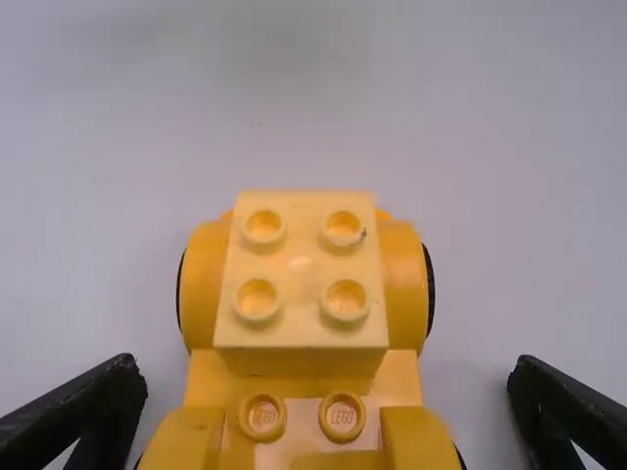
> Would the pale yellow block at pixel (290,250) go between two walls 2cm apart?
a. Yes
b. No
b.
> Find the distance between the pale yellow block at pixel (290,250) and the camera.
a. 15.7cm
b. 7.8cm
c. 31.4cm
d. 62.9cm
b.
